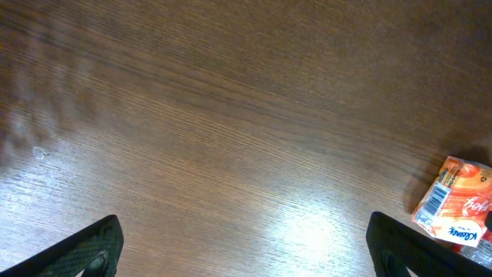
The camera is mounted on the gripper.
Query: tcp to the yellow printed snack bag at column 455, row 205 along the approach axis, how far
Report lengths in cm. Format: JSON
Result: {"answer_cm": 10.7}
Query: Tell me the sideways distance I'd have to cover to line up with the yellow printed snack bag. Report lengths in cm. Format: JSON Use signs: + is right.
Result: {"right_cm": 19.2}
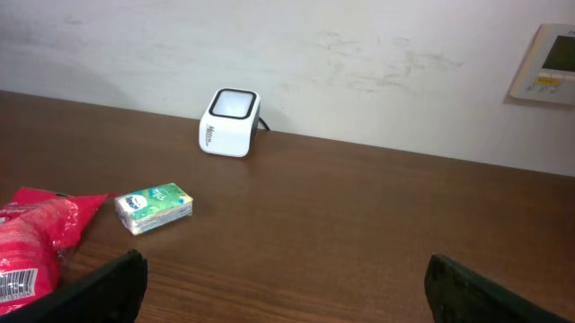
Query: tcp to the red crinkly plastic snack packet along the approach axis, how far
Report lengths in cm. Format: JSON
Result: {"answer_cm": 15.8}
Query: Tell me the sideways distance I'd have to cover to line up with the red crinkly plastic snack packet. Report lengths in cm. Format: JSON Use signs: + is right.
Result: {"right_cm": -23.4}
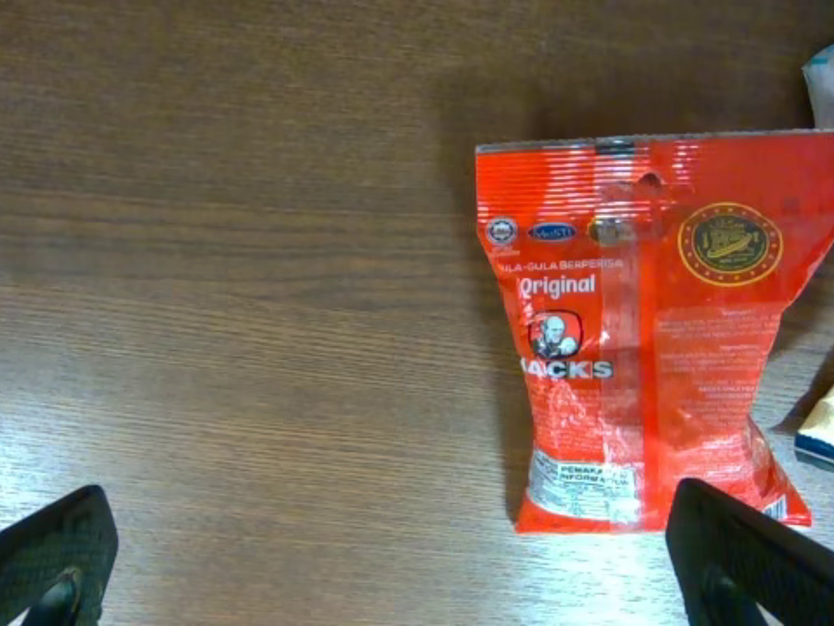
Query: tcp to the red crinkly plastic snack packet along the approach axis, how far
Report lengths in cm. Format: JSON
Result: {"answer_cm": 10.0}
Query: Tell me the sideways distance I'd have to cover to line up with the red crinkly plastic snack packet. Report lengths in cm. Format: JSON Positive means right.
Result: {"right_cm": 8.4}
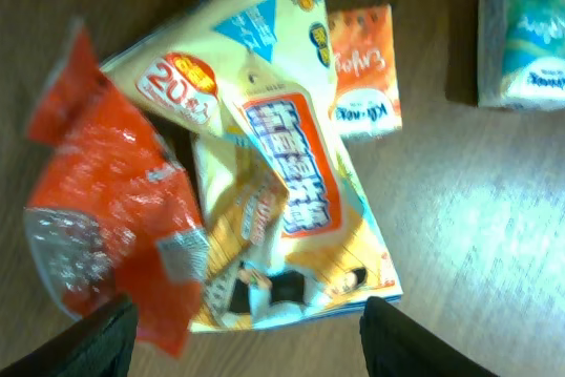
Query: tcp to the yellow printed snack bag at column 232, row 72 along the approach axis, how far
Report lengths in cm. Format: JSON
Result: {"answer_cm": 11.1}
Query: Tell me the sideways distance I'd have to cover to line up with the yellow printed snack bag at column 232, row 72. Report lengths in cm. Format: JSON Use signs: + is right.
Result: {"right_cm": -0.8}
